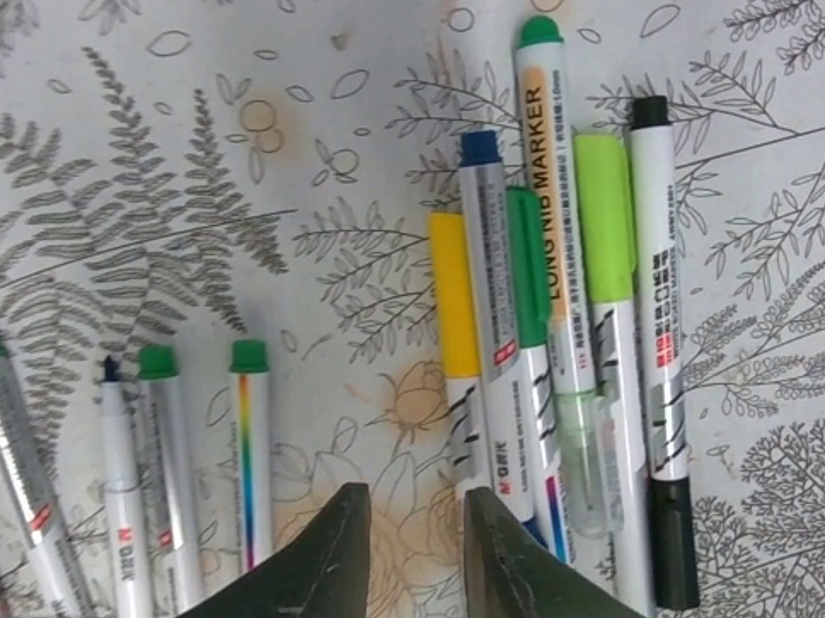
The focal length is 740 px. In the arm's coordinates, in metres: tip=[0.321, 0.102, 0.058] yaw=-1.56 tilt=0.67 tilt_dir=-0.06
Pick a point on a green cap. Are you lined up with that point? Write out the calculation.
Green cap: at (602, 162)
Going straight down, the gripper lands at: (409, 437)
Error right in the picture: about 0.048 m
Error up in the picture: about 0.071 m
Picture right, in the arm's axes = (cos(yaw), sin(yaw)) = (cos(-1.56), sin(-1.56)) = (0.011, -1.000)
Picture up, in the arm's axes = (-sin(yaw), cos(yaw)) = (1.000, 0.011)
Move = error right * picture right + error up * picture up = 0.048 * (0.011, -1.000) + 0.071 * (1.000, 0.011) = (0.072, -0.047) m
Goal = tip + move = (0.321, 0.102) + (0.072, -0.047) = (0.393, 0.055) m
Distance to move = sqrt(0.072^2 + (-0.047)^2) = 0.086 m
Lined up (within 0.02 m)? 0.086 >= 0.02, so no
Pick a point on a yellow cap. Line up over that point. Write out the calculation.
Yellow cap: at (447, 225)
Going straight down, the gripper lands at: (409, 437)
Error right in the picture: about 0.010 m
Error up in the picture: about 0.056 m
Picture right, in the arm's axes = (cos(yaw), sin(yaw)) = (cos(-1.56), sin(-1.56)) = (0.011, -1.000)
Picture up, in the arm's axes = (-sin(yaw), cos(yaw)) = (1.000, 0.011)
Move = error right * picture right + error up * picture up = 0.010 * (0.011, -1.000) + 0.056 * (1.000, 0.011) = (0.056, -0.009) m
Goal = tip + move = (0.321, 0.102) + (0.056, -0.009) = (0.377, 0.093) m
Distance to move = sqrt(0.056^2 + (-0.009)^2) = 0.057 m
Lined up before the move (within 0.02 m)? 0.057 >= 0.02, so no
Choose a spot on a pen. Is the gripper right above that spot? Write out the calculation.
Pen: at (651, 150)
Going straight down, the gripper lands at: (409, 437)
Error right in the picture: about 0.061 m
Error up in the picture: about 0.074 m
Picture right, in the arm's axes = (cos(yaw), sin(yaw)) = (cos(-1.56), sin(-1.56)) = (0.011, -1.000)
Picture up, in the arm's axes = (-sin(yaw), cos(yaw)) = (1.000, 0.011)
Move = error right * picture right + error up * picture up = 0.061 * (0.011, -1.000) + 0.074 * (1.000, 0.011) = (0.075, -0.060) m
Goal = tip + move = (0.321, 0.102) + (0.075, -0.060) = (0.396, 0.042) m
Distance to move = sqrt(0.075^2 + (-0.060)^2) = 0.096 m
Lined up (within 0.02 m)? 0.096 >= 0.02, so no
